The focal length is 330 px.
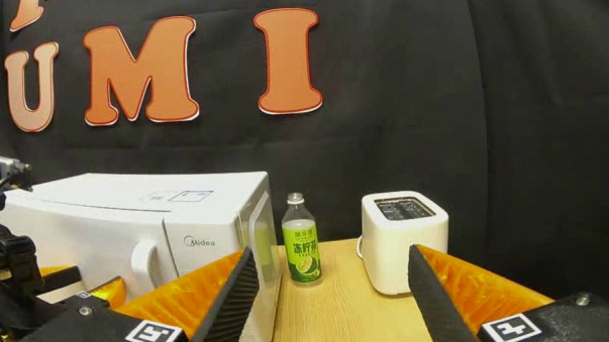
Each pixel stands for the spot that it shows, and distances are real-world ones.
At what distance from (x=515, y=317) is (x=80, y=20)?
109.5 cm

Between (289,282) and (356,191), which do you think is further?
(356,191)

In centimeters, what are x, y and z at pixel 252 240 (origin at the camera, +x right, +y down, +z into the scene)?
(-6.4, 10.0, 38.8)

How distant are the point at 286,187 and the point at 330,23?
495mm

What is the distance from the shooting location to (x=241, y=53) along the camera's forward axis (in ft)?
2.445

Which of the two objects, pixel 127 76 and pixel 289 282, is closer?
pixel 289 282

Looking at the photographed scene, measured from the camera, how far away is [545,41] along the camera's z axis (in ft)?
1.773

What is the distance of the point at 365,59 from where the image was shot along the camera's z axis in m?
0.765

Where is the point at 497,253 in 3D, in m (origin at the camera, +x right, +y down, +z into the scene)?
(0.545, 0.306, 0.789)

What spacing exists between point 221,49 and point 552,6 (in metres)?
0.846

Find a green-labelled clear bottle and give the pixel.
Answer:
(301,239)

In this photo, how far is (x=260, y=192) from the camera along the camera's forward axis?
0.497m

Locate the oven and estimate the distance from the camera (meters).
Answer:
(154,227), 0.326 meters

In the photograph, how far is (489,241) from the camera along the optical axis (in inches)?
32.30

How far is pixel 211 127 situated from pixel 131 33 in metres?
0.381

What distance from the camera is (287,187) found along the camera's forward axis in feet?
2.700

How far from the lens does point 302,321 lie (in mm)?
472

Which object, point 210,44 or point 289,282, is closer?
point 289,282

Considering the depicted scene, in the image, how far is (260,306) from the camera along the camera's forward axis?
380 mm
